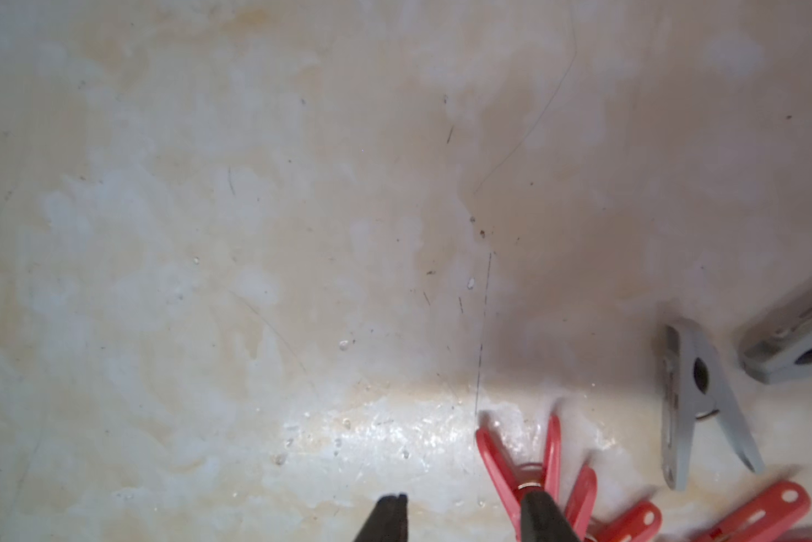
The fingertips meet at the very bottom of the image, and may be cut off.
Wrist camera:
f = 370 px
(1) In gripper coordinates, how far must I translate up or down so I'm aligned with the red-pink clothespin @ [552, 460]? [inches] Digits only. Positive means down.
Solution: 0.8
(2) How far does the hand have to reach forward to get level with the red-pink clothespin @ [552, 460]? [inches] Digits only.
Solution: 1.6
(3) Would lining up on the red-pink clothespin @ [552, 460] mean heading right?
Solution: Yep.
